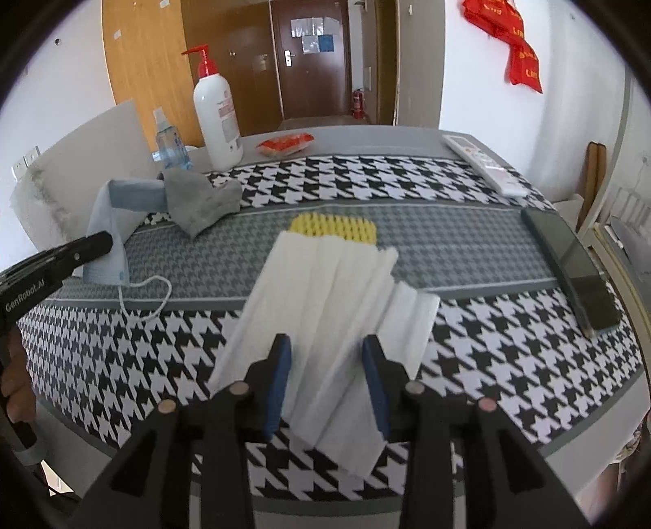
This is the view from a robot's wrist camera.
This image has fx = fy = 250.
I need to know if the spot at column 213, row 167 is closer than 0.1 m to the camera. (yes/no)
No.
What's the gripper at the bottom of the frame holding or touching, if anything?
Nothing clearly gripped; jaws are open over the white cloth
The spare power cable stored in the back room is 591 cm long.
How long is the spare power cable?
The spare power cable is 591 cm long.
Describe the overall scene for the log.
A fisheye wrist view shows a table with a houndstooth-patterned cover, holding a folded white cloth, a yellow bristled item, a face mask, a grey cloth, bottles, a dark phone-like device and a white remote-like item. Two black jaws with blue inner tips reach in from the bottom, and another black tool with a hand by it shows at the left. A brown door and a fire extinguisher are in the background.
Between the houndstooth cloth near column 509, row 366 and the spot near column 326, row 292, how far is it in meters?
0.130 m.
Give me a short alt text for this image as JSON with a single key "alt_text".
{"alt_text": "Wrist-camera view of open gripper jaws above a table with a black and white houndstooth cover and assorted household items"}
